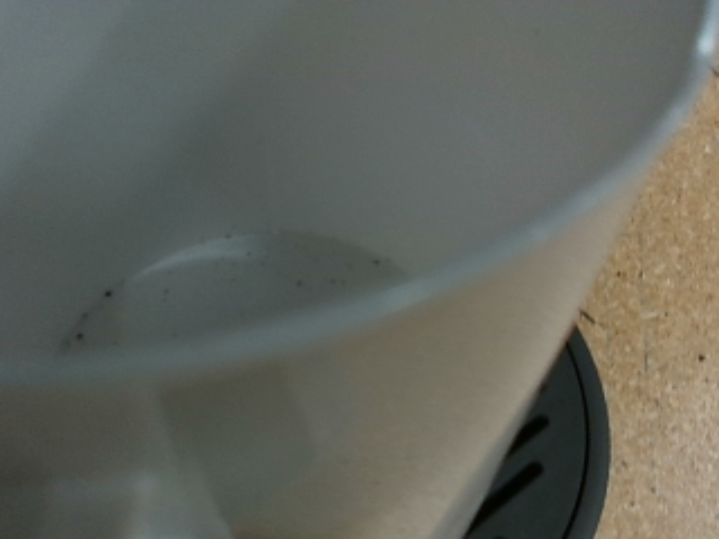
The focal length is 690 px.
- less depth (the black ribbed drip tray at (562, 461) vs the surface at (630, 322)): the black ribbed drip tray at (562, 461)
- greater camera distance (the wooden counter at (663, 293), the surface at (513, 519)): the wooden counter at (663, 293)
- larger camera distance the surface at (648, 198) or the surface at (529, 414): the surface at (648, 198)
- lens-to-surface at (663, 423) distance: 0.186 m
